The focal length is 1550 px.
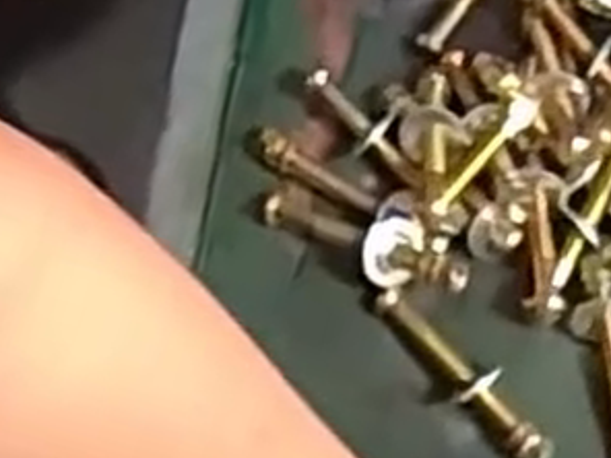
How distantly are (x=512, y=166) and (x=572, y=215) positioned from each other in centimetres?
2.6

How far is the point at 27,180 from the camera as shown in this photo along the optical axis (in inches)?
15.95

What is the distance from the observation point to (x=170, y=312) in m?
0.390

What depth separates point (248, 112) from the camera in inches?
20.83

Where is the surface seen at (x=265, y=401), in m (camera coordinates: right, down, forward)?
(-0.009, 0.042, 0.381)

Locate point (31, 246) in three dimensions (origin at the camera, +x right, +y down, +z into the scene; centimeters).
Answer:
(-6.7, 0.4, 39.3)

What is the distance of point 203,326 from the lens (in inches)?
15.38

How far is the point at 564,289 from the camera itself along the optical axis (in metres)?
0.479

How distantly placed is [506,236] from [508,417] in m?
0.060

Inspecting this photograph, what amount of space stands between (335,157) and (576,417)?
116 millimetres

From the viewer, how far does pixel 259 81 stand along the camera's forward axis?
0.532 meters

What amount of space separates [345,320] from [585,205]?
0.278 ft

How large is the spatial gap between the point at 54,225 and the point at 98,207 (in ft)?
0.044

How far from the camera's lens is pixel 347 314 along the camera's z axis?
19.41 inches

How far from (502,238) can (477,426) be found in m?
0.061

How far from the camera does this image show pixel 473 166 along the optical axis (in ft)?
1.599

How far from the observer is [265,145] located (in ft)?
1.683

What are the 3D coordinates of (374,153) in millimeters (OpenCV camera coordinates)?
(22, -24, 504)
